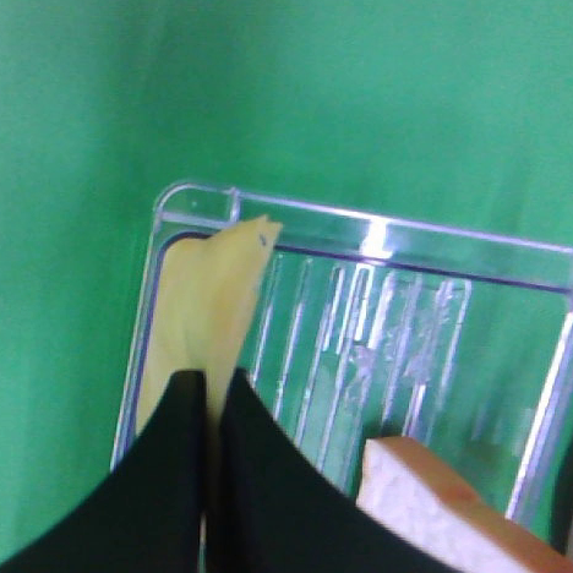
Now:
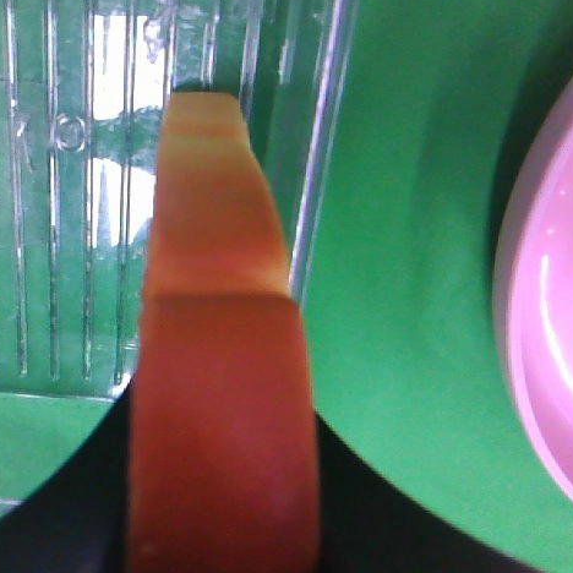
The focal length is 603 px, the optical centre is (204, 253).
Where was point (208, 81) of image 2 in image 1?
[389, 421]
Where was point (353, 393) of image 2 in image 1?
out of view
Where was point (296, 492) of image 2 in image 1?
on the gripper
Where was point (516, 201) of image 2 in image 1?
out of view
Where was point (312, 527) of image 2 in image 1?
on the gripper
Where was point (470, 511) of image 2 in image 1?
out of view
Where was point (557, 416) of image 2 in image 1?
out of view
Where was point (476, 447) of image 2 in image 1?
out of view
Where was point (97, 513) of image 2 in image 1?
on the gripper
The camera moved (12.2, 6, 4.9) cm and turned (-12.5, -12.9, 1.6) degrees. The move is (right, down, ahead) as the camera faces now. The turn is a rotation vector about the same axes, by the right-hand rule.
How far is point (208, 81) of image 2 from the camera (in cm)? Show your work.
Match in image 1: (389, 421)
Lens distortion: small
Without the rotation = (389, 421) rotated by (12.5, 12.9, -1.6) degrees = (545, 287)
Parallax in x = 545 − 208 = 337 px
Pixels from centre = 545 − 204 = 341 px
Depth = (focal length × move right − pixels from centre × move ahead) ÷ parallax = (603 × 12.2 − 341 × 4.9) ÷ 337 = (7356.6 − 1670.9) ÷ 337 = 5685.7 ÷ 337 = 16.9 cm
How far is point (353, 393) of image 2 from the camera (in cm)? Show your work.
Match in image 1: out of view, so can't triangulate
Depth by eye ≈ 21.3 cm
